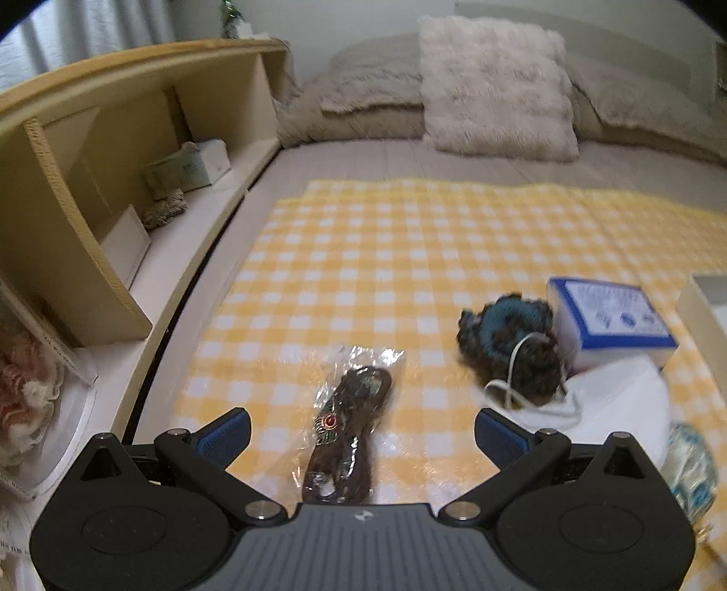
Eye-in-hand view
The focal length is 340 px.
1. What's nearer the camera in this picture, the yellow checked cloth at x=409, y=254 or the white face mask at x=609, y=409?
the white face mask
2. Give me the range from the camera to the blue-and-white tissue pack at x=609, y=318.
221 mm
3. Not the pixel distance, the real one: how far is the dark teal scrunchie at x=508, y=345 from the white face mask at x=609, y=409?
96 mm
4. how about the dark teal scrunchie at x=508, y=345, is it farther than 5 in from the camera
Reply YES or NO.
YES
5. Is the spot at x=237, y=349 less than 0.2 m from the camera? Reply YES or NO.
NO
